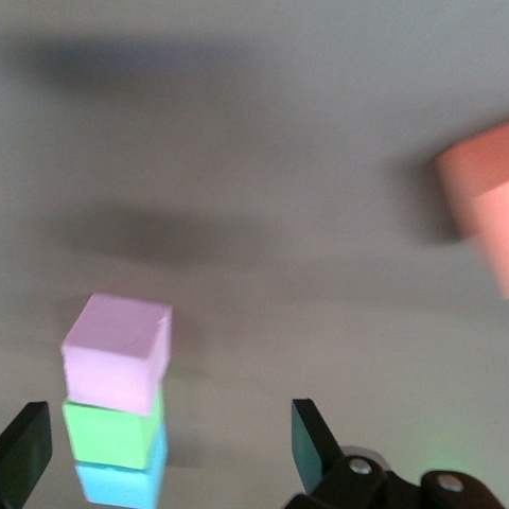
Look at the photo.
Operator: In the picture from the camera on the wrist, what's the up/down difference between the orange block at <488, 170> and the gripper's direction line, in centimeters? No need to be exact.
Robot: up: 10
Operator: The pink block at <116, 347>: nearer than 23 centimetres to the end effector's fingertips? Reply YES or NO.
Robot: YES
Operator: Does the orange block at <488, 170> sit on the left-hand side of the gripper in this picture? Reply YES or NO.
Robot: NO
